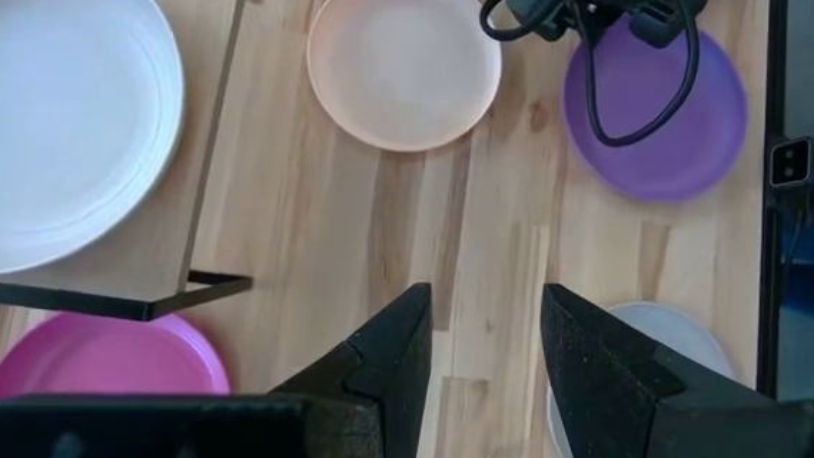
the purple plate near (x=665, y=169) forward separation from fingertips along the tool axis ... 37.4 centimetres
gripper centering move for the pink plate near (x=83, y=355) ... 32.8 centimetres left; 18.6 centimetres down
the purple plate near (x=665, y=169) L/R of the fingertips ... right
